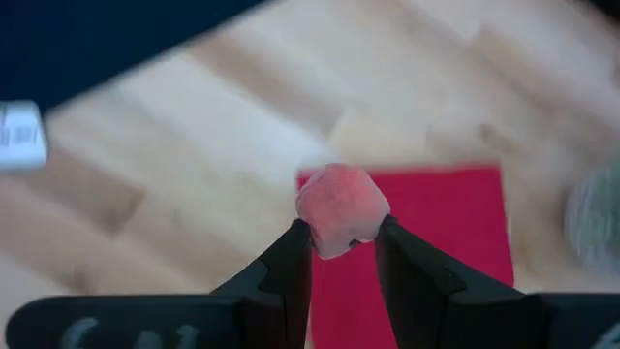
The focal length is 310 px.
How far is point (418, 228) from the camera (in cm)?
23.6
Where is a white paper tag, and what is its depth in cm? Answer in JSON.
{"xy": [22, 132], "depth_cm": 20.5}
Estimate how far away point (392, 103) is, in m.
0.245
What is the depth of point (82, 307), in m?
0.035
